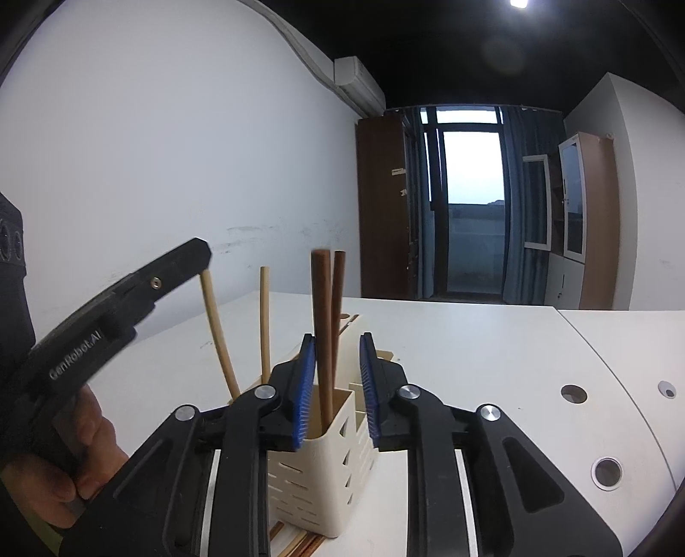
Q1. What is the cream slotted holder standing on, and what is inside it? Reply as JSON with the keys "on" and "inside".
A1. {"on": "white table", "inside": "wooden chopsticks"}

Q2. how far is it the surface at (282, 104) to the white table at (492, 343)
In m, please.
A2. 1.42

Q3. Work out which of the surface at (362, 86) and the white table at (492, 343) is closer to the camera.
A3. white table at (492, 343)

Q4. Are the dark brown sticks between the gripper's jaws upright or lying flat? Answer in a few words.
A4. Upright

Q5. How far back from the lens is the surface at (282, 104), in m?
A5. 1.15

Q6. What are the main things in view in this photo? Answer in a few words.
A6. Chopsticks, slotted holder, table, gripper, hand, cabinets, window, curtains, air conditioner

